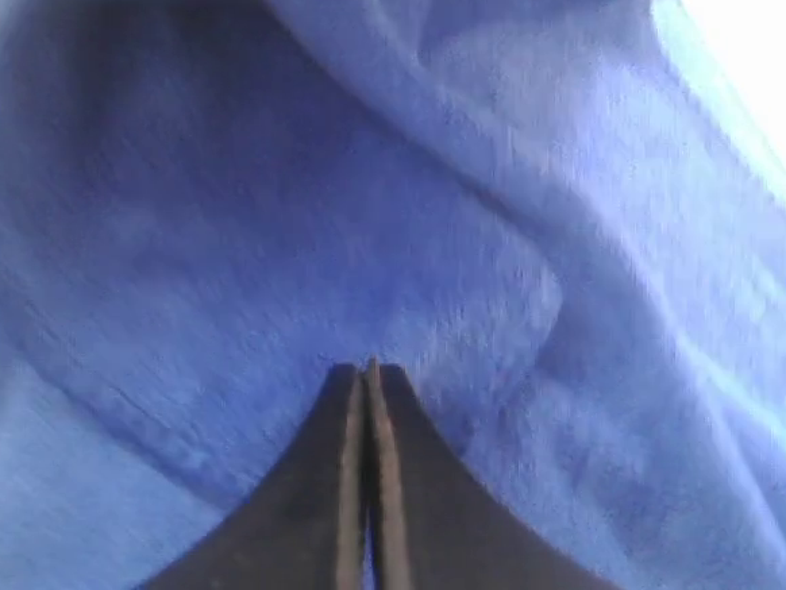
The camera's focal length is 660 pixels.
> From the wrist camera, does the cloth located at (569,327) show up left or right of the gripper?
right
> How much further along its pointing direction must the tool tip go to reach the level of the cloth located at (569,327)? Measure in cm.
5
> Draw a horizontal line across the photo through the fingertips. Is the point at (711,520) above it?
no
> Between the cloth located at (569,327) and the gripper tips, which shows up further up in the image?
the cloth located at (569,327)
